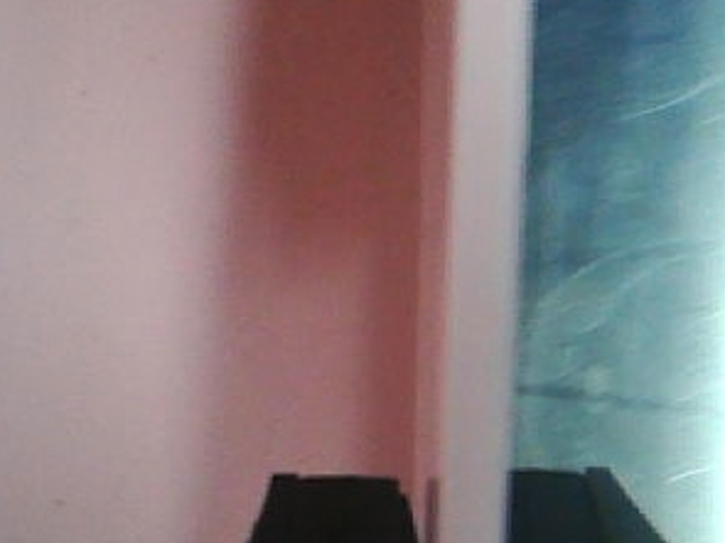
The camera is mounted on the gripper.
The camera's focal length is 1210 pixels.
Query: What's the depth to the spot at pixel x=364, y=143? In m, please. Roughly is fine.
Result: 0.20m
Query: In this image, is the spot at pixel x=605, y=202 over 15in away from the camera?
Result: No
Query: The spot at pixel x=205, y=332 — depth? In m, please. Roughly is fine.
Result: 0.20m
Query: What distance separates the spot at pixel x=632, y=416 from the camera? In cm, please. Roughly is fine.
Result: 23cm
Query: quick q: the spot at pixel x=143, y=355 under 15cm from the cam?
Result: No
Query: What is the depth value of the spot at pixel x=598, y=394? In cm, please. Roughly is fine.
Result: 23cm
